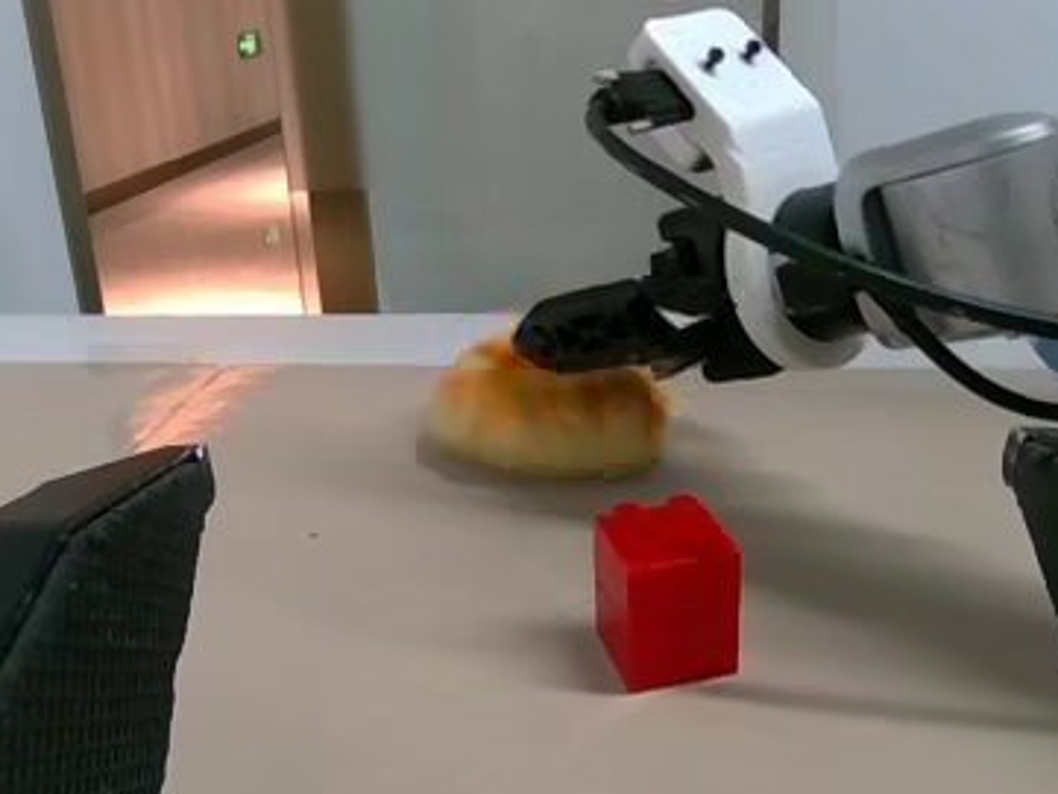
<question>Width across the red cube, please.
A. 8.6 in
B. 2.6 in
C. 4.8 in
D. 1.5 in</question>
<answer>D</answer>
